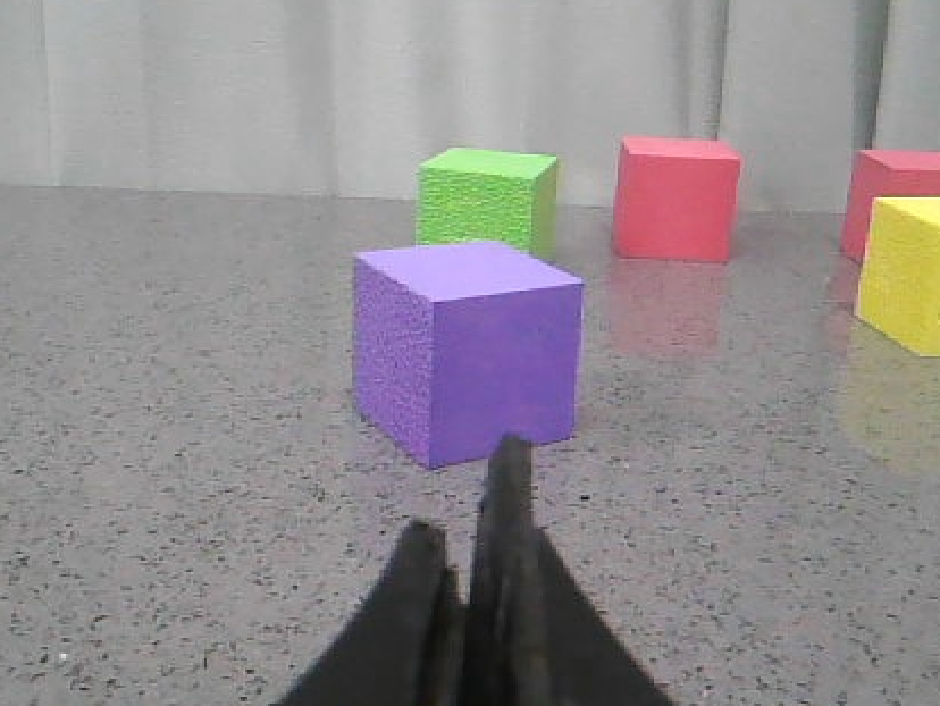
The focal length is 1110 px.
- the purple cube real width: 81 millimeters
